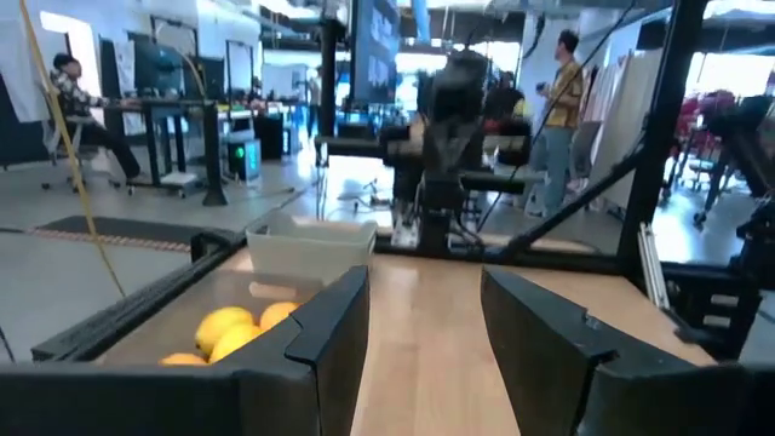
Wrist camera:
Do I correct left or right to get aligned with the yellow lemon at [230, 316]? I'm going with left.
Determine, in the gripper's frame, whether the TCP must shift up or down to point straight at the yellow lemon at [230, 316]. Go down.
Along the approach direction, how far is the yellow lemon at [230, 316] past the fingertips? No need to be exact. The yellow lemon at [230, 316] is 0.26 m ahead.
